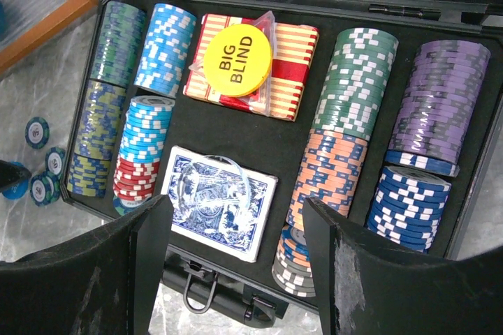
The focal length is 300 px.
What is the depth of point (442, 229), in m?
0.187
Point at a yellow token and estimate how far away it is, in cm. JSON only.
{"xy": [237, 57], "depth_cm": 20.6}
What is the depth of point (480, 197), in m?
0.222
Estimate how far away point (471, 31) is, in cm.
18.1
